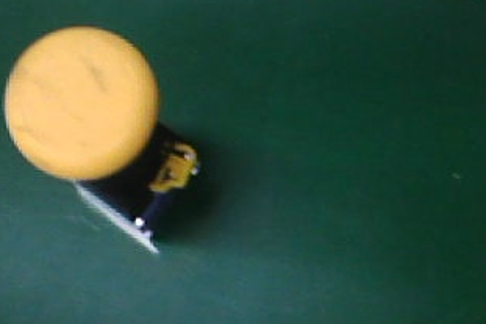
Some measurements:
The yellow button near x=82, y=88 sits 0.17 metres from the camera.
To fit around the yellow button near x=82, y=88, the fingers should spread 0.03 metres.
